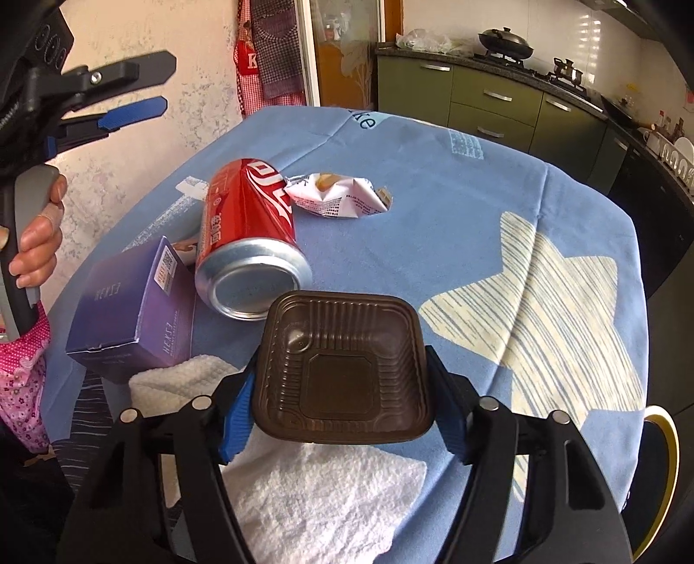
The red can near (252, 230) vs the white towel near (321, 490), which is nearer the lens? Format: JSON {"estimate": "white towel"}
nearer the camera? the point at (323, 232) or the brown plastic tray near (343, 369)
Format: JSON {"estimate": "brown plastic tray near (343, 369)"}
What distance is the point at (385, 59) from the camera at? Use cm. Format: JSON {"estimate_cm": 102}
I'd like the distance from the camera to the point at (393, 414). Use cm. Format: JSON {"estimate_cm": 9}
